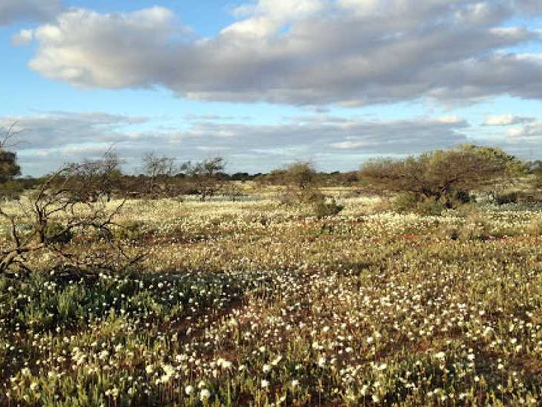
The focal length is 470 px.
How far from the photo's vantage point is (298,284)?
10.3 metres

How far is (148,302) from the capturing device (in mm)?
8251

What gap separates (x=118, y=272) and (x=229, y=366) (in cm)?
558

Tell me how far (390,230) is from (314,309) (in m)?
12.8

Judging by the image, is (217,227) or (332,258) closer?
(332,258)

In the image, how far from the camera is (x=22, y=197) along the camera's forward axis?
216ft

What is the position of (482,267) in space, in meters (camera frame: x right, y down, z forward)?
(5.17, 1.57, 11.62)

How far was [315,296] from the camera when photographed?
30.2ft

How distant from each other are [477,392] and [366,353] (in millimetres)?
1597

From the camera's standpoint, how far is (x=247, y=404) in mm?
5039

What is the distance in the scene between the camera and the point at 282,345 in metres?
6.65

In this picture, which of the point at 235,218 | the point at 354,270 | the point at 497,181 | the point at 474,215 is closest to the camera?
the point at 354,270

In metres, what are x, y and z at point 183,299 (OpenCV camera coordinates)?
(-1.71, 1.86, 9.13)

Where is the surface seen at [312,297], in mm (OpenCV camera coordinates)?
(812, 1858, 9301)

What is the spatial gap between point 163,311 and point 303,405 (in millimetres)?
3786

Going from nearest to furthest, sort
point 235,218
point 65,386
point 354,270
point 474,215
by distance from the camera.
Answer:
point 65,386 < point 354,270 < point 474,215 < point 235,218

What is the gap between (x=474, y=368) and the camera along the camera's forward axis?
5.53 m

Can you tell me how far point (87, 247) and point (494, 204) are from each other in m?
30.0

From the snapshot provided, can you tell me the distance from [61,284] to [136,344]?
388cm

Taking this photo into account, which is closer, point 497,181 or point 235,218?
point 235,218

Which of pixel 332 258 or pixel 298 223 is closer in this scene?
pixel 332 258

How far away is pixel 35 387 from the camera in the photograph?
17.1 ft

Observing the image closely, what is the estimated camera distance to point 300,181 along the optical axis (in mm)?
57312
